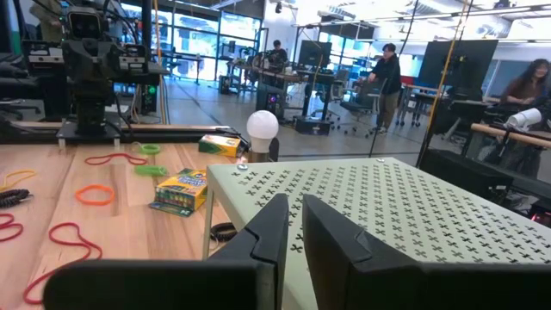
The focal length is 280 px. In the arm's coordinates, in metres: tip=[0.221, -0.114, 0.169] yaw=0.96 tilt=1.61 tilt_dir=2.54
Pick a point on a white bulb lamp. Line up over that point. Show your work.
White bulb lamp: at (263, 125)
Spot straight below the gripper: (282, 287)
Offset right in the picture ≈ -0.021 m
Offset up in the picture ≈ 0.395 m
Picture right, in the arm's axes = (cos(yaw), sin(yaw)) = (cos(0.96), sin(0.96)) = (0.574, 0.819)
Picture up, in the arm's axes = (-sin(yaw), cos(yaw)) = (-0.819, 0.574)
Move = offset right × picture right + offset up × picture up = -0.021 × (0.574, 0.819) + 0.395 × (-0.819, 0.574) = (-0.336, 0.210) m
Goal = tip + move = (0.221, -0.114) + (-0.336, 0.210) = (-0.115, 0.096) m
Distance to move = √((-0.336)² + 0.210²) = 0.396 m
Already lined up (within 0.02 m)? 0.396 ≥ 0.02, so no
